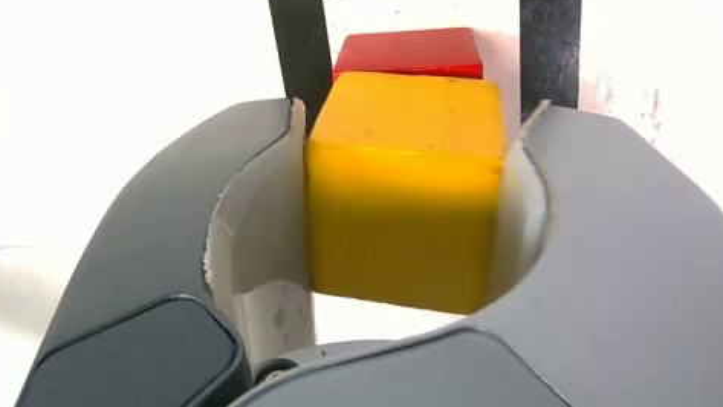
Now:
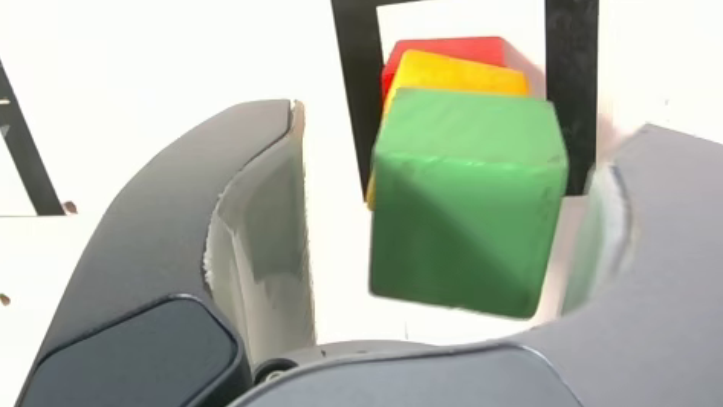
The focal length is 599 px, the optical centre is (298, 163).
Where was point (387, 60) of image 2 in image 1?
[336, 58]
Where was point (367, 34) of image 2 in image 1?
[311, 27]
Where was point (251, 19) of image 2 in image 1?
[170, 10]
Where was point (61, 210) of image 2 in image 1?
out of view
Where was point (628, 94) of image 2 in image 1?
[614, 96]
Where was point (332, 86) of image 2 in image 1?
[270, 91]
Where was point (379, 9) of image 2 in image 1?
out of view
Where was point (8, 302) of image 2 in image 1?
out of view
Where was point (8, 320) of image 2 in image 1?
out of view
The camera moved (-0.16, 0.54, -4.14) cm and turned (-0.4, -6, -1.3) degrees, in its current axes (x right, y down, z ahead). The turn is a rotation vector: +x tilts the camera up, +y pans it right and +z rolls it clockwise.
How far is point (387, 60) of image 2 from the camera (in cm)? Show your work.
In image 1: (336, 58)
Lens distortion: small
Without the rotation = (336, 58) rotated by (0.4, 6, 1.3) degrees = (402, 54)
Parallax in x = 402 − 387 = 15 px
Pixels from centre = 402 − 298 = 104 px
Depth = (focal length × move right − pixels from centre × move ahead) / parallax = (599 × (-0.16) − 104 × (-4.14)) / 15 = (-95.84 − (-430.56)) / 15 = 334.72 / 15 = 22.3 cm
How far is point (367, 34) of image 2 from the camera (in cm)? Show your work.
In image 1: (311, 27)
Lens distortion: small
Without the rotation = (311, 27) rotated by (0.4, 6, 1.3) degrees = (377, 23)
Parallax in y = 23 − 34 = -11 px
Pixels from centre = 23 − 163 = -140 px
Depth = (focal length × move down − pixels from centre × move ahead) / parallax = (599 × 0.54 − (-140) × (-4.14)) / (-11) = (323.46 − 579.6) / (-11) = -256.14 / (-11) = 23.3 cm
